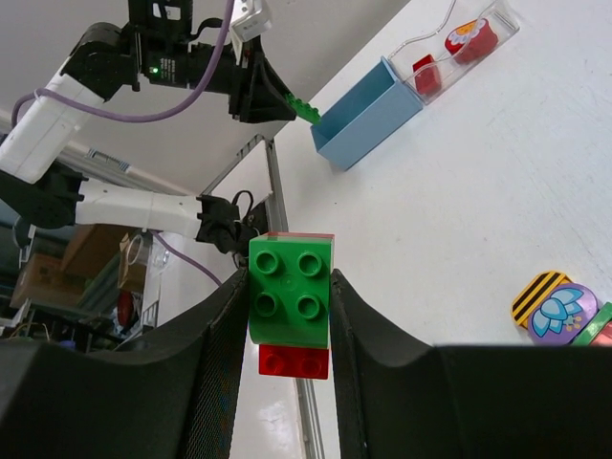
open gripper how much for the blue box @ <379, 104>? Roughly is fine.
10 cm.

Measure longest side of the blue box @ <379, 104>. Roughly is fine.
16 cm.

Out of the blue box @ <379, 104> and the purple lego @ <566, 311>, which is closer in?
The purple lego.

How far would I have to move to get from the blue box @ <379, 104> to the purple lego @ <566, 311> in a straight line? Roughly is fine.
37 cm.

